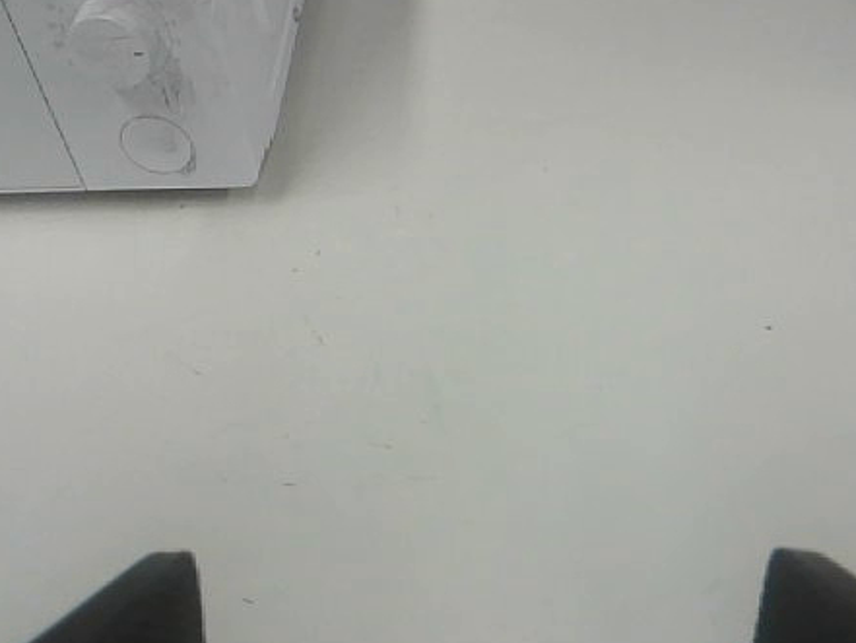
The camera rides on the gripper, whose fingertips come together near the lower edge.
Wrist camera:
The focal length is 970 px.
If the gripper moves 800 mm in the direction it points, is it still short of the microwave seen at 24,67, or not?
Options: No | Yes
No
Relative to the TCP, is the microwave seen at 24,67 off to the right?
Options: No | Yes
No
